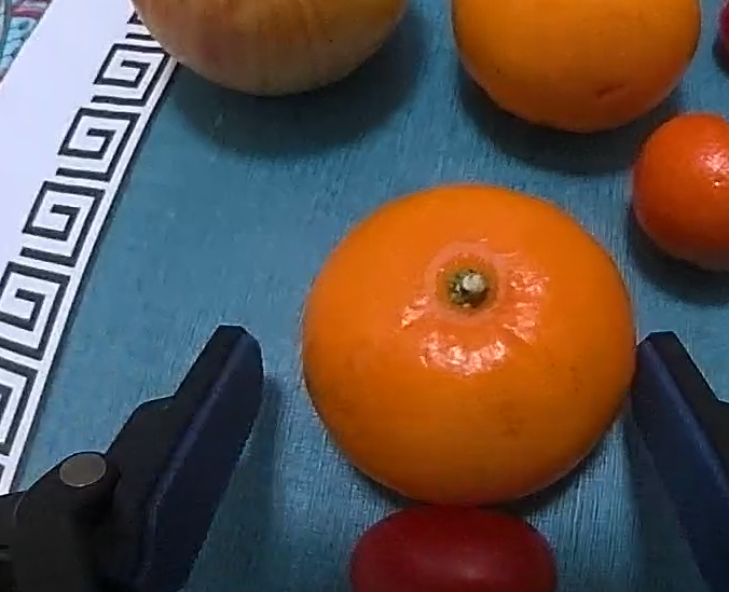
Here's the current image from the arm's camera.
Compute the depth difference, point x=69, y=277 minus point x=623, y=29. Use mm. 34
What's the camera depth reading for point x=511, y=50? Use mm. 131
Which would the camera see as farther away: point x=348, y=518 or point x=471, y=556? point x=348, y=518
Point x=530, y=198 further away than point x=14, y=503? Write 1 for yes and 0 for no. 1
I'd like to know the distance between point x=471, y=556 and point x=623, y=29. Use mm. 106
